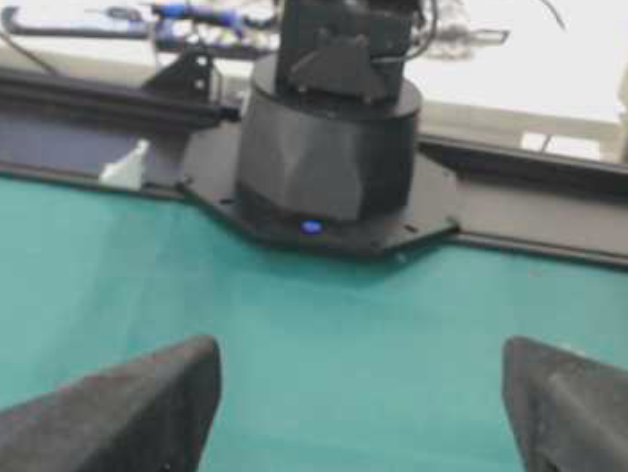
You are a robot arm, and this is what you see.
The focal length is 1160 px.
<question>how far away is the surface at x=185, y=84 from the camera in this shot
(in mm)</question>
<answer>Close to 1051 mm.</answer>
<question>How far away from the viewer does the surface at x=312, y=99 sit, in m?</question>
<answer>About 0.831 m from the camera.</answer>
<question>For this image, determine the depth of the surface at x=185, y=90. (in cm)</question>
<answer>Maybe 104.8 cm.</answer>
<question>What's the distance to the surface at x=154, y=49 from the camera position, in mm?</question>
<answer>Roughly 1299 mm from the viewpoint.</answer>
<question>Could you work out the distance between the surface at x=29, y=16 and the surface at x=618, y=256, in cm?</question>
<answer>About 77.2 cm, straight-line.</answer>
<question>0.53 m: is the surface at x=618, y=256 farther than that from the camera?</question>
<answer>Yes.</answer>
